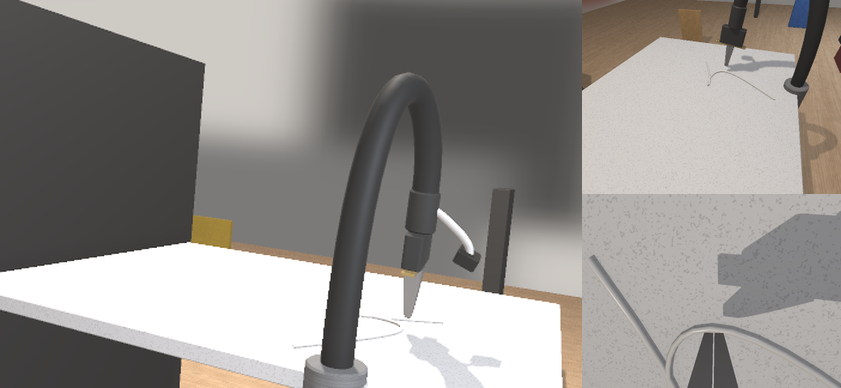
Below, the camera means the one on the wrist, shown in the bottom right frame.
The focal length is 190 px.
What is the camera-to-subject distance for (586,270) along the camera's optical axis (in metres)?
0.17

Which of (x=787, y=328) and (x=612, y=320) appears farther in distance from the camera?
(x=612, y=320)

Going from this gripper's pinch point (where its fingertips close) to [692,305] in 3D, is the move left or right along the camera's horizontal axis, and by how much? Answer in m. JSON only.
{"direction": "left", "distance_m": 0.019}

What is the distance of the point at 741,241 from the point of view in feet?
0.46

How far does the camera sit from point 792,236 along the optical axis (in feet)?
0.43

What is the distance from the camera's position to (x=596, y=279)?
0.17 meters

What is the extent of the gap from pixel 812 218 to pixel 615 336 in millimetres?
210

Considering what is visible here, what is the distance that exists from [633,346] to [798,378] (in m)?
0.17

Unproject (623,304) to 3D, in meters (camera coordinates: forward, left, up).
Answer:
(0.176, 0.083, -0.013)

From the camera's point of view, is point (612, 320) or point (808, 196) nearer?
point (808, 196)

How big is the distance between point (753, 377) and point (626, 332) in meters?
0.14

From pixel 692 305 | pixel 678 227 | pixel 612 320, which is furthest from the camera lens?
pixel 612 320

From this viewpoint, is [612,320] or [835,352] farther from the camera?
[612,320]

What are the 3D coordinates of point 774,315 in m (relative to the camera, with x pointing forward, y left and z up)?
(0.159, -0.054, -0.021)

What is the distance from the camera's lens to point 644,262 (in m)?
0.16

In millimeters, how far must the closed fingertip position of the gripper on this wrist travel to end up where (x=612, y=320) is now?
114

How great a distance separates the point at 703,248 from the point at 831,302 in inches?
4.30

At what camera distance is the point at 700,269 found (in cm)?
15.3

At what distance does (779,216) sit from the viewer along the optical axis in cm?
12.9

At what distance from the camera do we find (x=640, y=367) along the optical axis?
0.21 metres

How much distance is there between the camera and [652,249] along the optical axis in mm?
154

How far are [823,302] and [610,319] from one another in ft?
0.65

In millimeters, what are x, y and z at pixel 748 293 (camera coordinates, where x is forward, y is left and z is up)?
(155, -30, -2)

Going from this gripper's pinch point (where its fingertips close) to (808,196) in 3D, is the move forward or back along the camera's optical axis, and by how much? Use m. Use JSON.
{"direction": "back", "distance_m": 0.022}

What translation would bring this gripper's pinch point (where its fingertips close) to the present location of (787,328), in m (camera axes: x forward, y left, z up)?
(0.019, -0.064, 0.004)

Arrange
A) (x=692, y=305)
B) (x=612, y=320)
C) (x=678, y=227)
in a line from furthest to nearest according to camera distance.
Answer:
(x=612, y=320) → (x=692, y=305) → (x=678, y=227)

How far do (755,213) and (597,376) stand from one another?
0.26 meters
